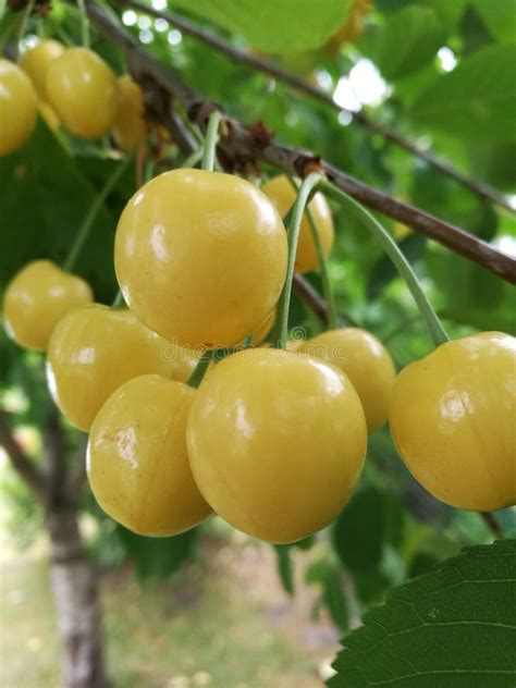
Q1. Please give distance of the pale yellow cherry near column 145, row 458 from the surface at column 162, row 266. (Unit: cm)
A1. 2.6 cm

Q2. What distance is there between the cherry stem near column 292, row 258 and the yellow cherry near column 275, row 442, in cm?
A2. 2.6 cm

Q3. Is the gap between the camera and the yellow cherry near column 275, row 442 smaller than 30 cm?
A3. Yes

